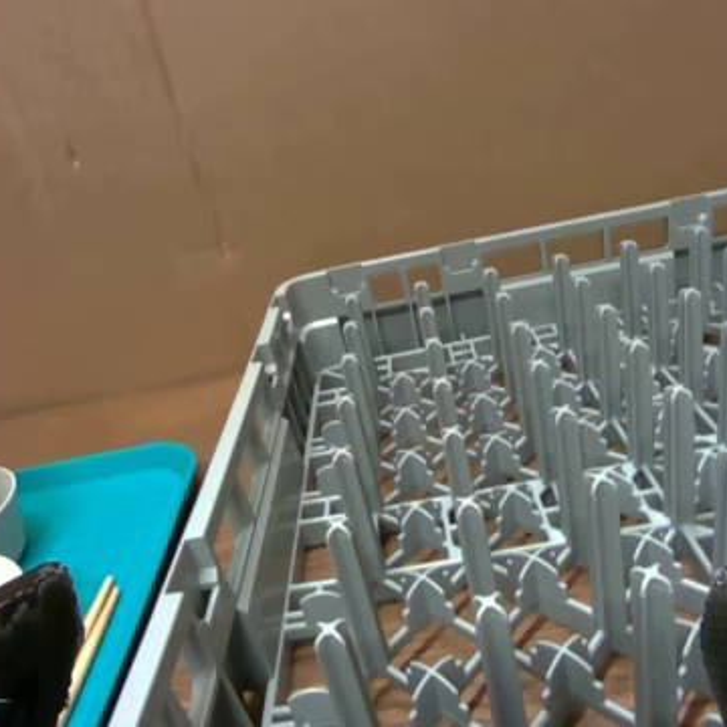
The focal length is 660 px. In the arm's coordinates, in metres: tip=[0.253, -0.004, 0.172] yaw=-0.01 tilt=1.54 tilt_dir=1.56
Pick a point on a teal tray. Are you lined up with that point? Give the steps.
Teal tray: at (99, 501)
Spot straight below the gripper: below the image
Offset right in the image: about -0.255 m
Offset up in the image: about 0.315 m
Image right, in the arm's axes = (cos(yaw), sin(yaw)) = (cos(-0.01), sin(-0.01)) = (1.000, -0.010)
Image up, in the arm's axes = (-sin(yaw), cos(yaw)) = (0.010, 1.000)
Move = offset right * image right + offset up * image up = -0.255 * (1.000, -0.010) + 0.315 * (0.010, 1.000) = (-0.252, 0.318) m
Target = tip + move = (0.253, -0.004) + (-0.252, 0.318) = (0.001, 0.314) m
Length of the move = sqrt((-0.252)^2 + 0.318^2) = 0.406 m
Lined up (within 0.02 m)? 0.406 >= 0.02, so no
